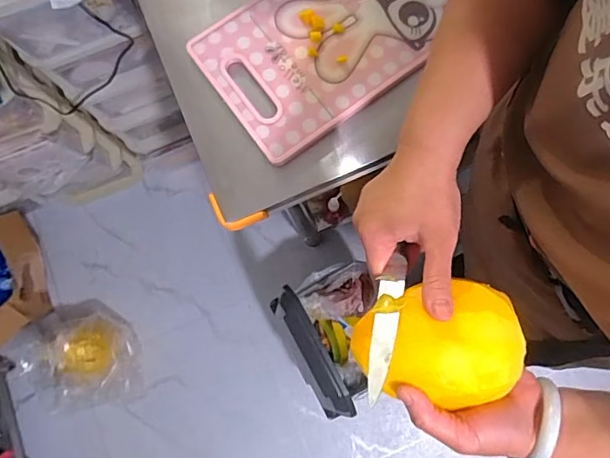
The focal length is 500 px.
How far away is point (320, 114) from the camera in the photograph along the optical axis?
2.139ft

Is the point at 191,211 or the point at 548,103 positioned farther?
the point at 191,211

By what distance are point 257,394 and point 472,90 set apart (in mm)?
1105

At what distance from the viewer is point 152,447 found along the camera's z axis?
51.15 inches

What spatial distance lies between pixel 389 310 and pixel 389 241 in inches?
2.07

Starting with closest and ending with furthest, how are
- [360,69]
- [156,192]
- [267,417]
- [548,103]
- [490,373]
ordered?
[548,103]
[490,373]
[360,69]
[267,417]
[156,192]

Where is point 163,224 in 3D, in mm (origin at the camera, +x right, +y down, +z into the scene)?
(-388, -17, 1428)

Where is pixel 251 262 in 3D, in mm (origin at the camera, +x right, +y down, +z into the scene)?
(-141, 87, 1398)

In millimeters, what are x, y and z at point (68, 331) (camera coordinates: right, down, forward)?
(-543, 234, 1227)

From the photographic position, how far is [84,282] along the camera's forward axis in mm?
1406

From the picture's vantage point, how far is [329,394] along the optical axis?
85.3cm

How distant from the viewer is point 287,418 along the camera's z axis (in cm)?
128.9

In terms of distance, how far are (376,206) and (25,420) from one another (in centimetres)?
133.2

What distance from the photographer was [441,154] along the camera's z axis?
369mm

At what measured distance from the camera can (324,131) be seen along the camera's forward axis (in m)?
0.652

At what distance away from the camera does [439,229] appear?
362mm

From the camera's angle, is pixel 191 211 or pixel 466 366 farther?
pixel 191 211

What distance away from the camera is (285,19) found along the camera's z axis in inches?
26.80

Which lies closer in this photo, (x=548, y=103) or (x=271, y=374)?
(x=548, y=103)

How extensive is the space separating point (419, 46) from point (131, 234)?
3.389 ft

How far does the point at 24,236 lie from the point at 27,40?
637 millimetres

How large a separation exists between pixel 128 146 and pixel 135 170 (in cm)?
12.2

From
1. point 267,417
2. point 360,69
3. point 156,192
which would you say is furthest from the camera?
point 156,192
